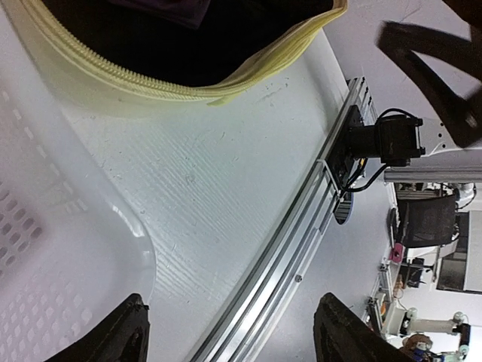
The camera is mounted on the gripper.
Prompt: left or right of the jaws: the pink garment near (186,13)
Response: Left, no doubt.

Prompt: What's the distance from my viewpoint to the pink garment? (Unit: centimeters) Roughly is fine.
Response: Approximately 18 cm.

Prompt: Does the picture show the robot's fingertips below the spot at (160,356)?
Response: No.

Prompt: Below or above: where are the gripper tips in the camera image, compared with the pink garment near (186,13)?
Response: In the camera image, the gripper tips are below the pink garment near (186,13).

